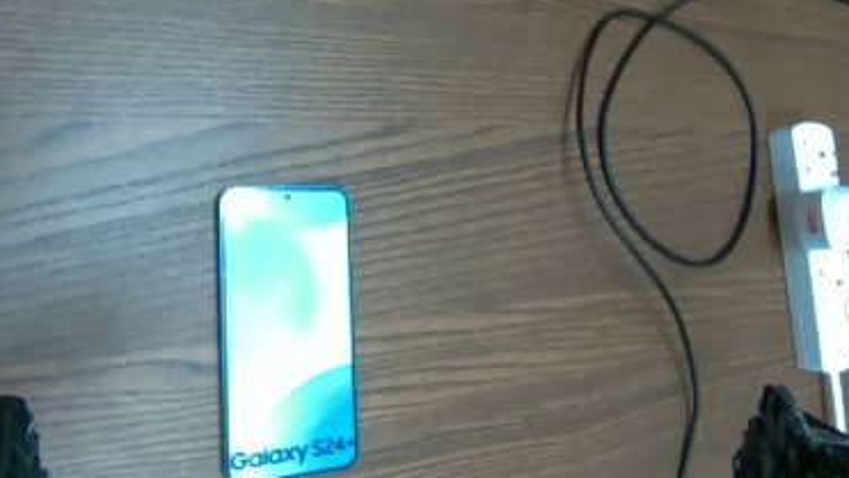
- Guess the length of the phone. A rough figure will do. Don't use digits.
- Sixteen centimetres
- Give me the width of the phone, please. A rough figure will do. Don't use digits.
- Seven centimetres
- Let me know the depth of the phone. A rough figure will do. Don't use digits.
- Forty centimetres
